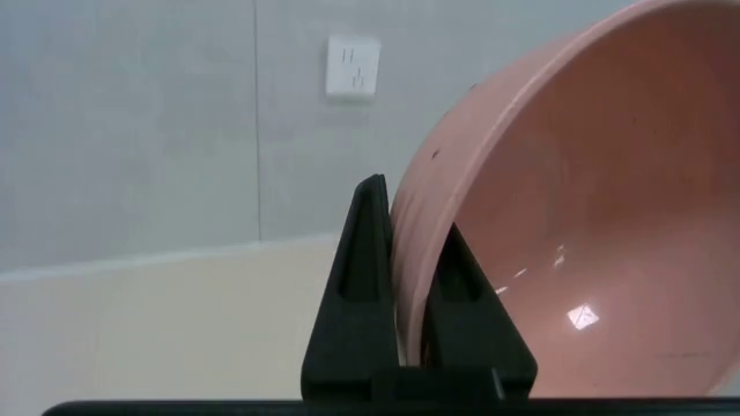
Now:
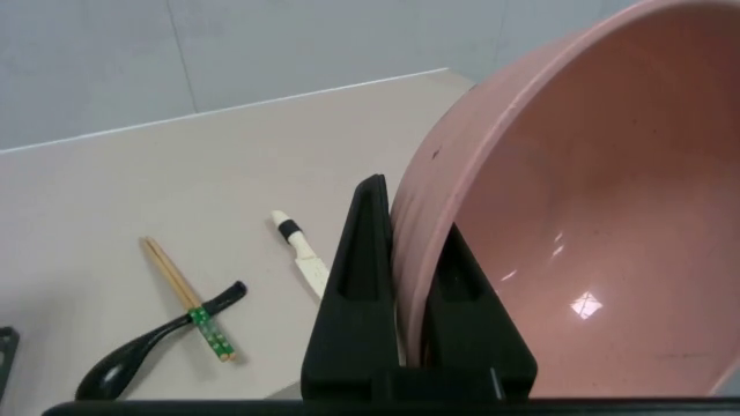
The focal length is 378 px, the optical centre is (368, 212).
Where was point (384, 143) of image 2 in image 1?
hidden
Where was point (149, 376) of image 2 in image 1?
out of view
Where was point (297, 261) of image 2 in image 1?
out of view
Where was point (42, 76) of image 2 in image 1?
[114, 197]
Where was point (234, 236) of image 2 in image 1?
out of view
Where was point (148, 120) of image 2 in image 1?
[207, 244]
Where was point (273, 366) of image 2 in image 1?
out of view
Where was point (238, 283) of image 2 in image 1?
out of view
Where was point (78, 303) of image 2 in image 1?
out of view
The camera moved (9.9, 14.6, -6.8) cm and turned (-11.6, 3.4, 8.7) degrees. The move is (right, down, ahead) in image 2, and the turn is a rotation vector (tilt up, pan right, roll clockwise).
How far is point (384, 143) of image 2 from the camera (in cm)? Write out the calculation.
In image 1: hidden, so can't triangulate
Depth by eye ≈ 73.1 cm
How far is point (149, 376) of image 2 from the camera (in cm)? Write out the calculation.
In image 1: out of view, so can't triangulate
Depth by eye ≈ 34.7 cm
